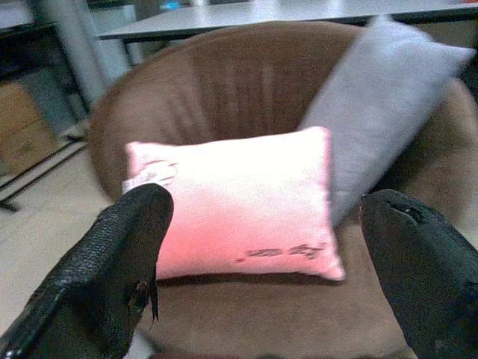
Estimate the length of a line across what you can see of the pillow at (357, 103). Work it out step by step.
Physical size ≈ 19.5 cm
Edge pixels: (327, 80), (409, 142)
Apparent size = sqrt((409 - 327)^2 + (142 - 80)^2) = 103 px
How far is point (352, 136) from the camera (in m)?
0.530
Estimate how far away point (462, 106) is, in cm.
54.7
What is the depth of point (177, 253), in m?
0.518
